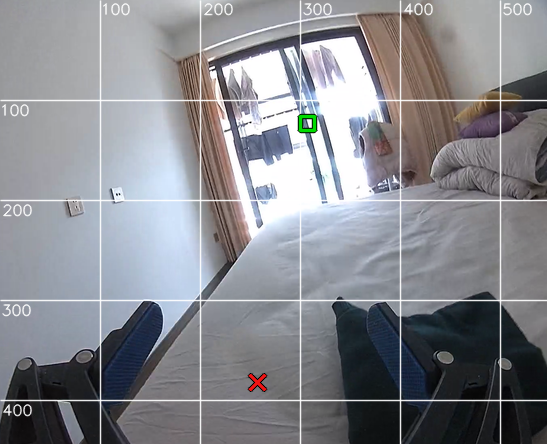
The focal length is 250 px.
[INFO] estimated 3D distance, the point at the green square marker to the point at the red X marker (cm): 265
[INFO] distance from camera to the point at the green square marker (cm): 257
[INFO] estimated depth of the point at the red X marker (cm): 31
